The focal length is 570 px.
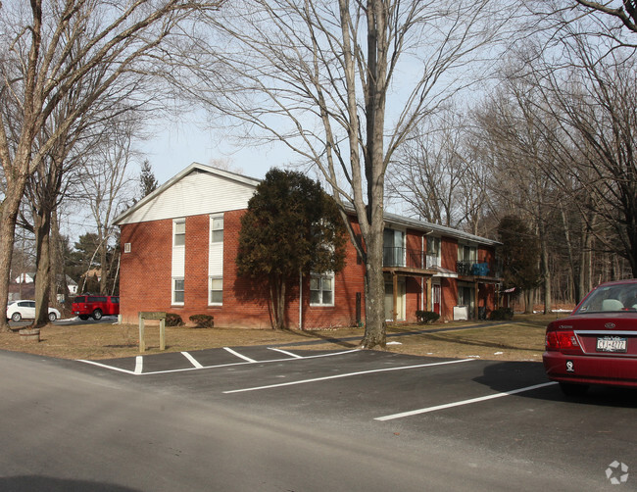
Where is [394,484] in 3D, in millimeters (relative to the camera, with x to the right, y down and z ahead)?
(579, 1819, 4363)

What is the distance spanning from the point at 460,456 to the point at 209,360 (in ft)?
29.5

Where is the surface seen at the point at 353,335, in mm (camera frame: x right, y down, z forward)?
(1348, 3474, 22172)

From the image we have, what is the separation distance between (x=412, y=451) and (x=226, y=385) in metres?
4.77

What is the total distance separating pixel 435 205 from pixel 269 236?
30554mm

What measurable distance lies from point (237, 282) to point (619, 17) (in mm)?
19300

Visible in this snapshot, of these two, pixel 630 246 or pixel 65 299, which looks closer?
pixel 630 246

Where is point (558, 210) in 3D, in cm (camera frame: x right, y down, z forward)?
(774, -116, 1848)

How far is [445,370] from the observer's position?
35.1ft

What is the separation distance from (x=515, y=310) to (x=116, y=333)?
41530 millimetres

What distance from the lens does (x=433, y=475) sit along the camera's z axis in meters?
4.58

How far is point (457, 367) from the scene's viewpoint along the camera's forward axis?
37.2ft

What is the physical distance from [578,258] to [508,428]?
142 feet

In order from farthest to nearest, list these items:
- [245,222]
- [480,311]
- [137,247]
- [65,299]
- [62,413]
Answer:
[65,299]
[480,311]
[137,247]
[245,222]
[62,413]

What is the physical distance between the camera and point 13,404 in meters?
7.58

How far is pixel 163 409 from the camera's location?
7379 millimetres

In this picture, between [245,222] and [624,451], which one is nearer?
[624,451]

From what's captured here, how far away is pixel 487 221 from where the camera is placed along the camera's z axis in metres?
56.3

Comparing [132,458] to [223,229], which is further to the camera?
[223,229]

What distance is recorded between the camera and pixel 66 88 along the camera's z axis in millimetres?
19578

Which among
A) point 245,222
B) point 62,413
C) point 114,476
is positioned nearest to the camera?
point 114,476

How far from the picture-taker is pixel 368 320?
51.2 ft

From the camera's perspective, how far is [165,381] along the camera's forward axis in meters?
9.87
